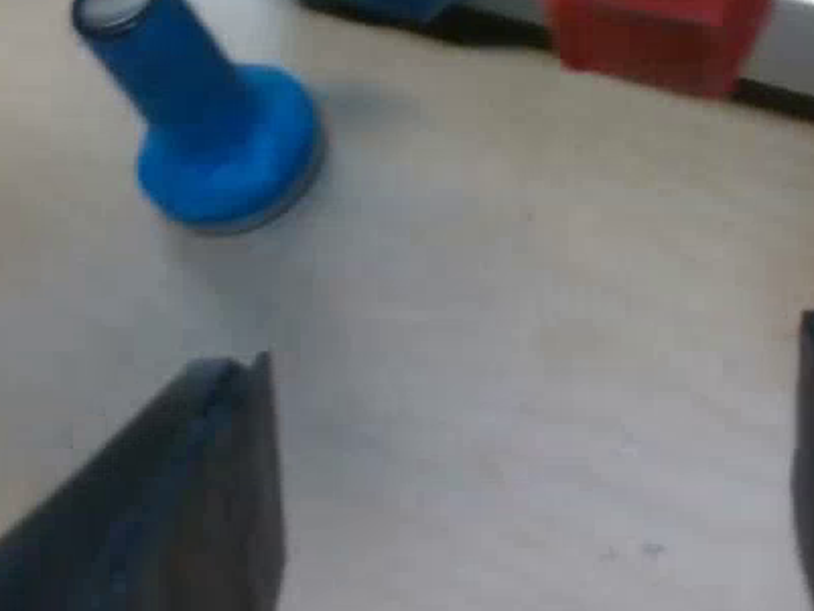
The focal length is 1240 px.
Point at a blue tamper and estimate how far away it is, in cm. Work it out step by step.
Pixel: (204, 124)
Endpoints: (72, 17), (295, 200)
Apparent span = √((295 − 72)² + (200 − 17)²) = 288 px
True span ≈ 7.4 cm
Depth = focal length × true span ÷ apparent span = 1240 × 7.4 ÷ 288 = 31.9 cm
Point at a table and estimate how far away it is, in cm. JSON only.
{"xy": [516, 307], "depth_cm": 30.1}
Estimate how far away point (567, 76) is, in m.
0.338
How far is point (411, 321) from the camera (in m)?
0.306
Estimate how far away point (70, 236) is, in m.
0.348
